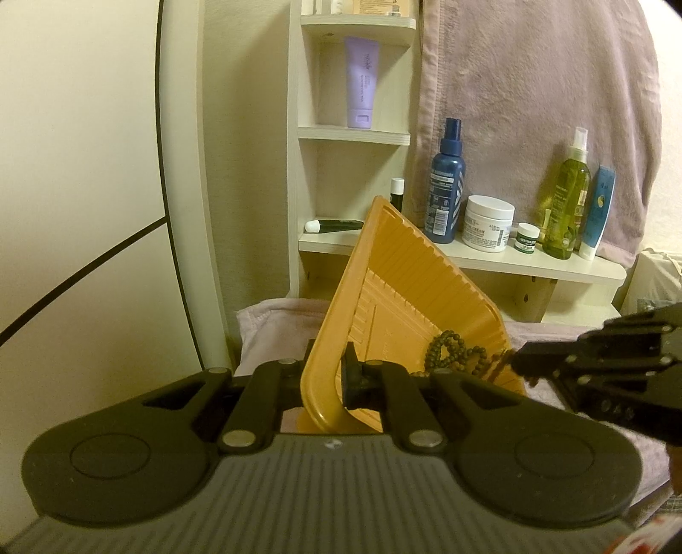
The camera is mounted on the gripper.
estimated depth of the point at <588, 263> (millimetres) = 351
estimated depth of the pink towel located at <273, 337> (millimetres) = 368
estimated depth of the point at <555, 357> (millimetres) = 148
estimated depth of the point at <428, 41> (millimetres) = 302
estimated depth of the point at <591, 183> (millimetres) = 336
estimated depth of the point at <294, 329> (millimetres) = 376
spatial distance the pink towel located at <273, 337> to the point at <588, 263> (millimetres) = 453
